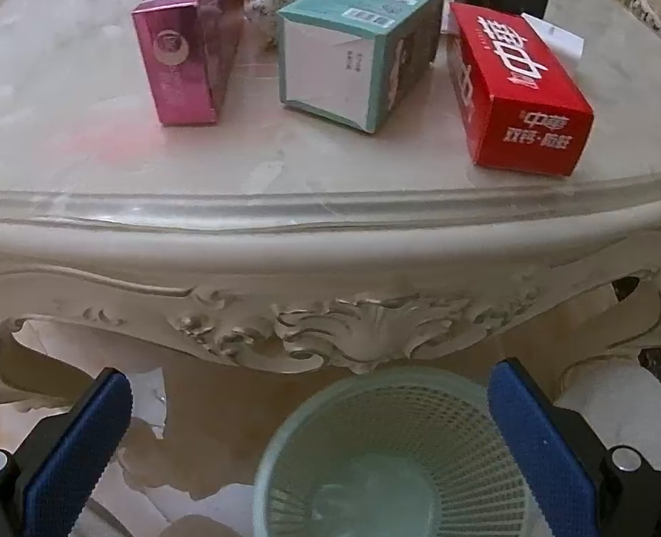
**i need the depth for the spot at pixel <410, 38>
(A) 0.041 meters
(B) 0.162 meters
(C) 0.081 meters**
B

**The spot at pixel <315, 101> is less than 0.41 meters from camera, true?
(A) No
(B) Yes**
B

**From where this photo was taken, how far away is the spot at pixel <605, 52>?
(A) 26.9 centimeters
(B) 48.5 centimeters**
A

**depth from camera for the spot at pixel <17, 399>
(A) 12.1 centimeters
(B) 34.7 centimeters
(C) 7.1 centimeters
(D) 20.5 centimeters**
B

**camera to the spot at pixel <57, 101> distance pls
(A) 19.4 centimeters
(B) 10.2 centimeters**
A

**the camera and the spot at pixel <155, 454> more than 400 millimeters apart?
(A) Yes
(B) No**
A

